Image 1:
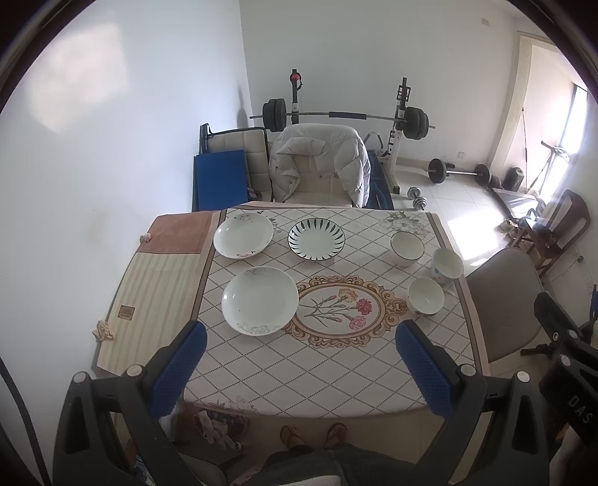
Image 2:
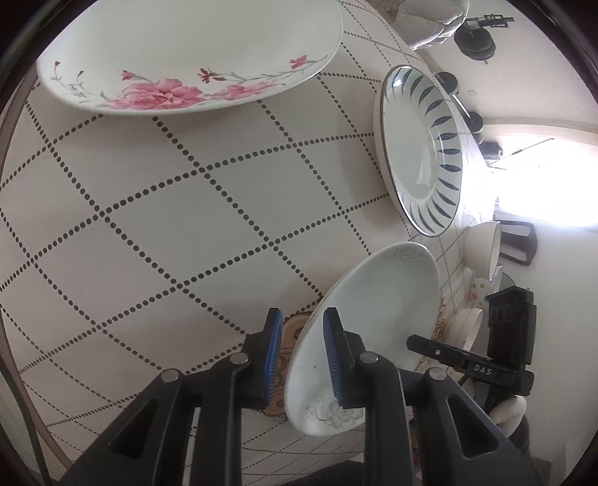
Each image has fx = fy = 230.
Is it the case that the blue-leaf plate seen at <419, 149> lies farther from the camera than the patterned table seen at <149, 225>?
Yes
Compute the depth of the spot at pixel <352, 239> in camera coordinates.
The spot at pixel <352, 239> is at a depth of 0.164 m.
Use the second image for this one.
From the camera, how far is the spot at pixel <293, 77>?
The camera sees the spot at pixel <293, 77> at a depth of 0.104 m.
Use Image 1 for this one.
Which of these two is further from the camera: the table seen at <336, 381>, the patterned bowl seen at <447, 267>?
As for the table seen at <336, 381> and the patterned bowl seen at <447, 267>, the farther away is the patterned bowl.
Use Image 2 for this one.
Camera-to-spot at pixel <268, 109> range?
From the lens, the spot at pixel <268, 109> is about 0.113 m away.
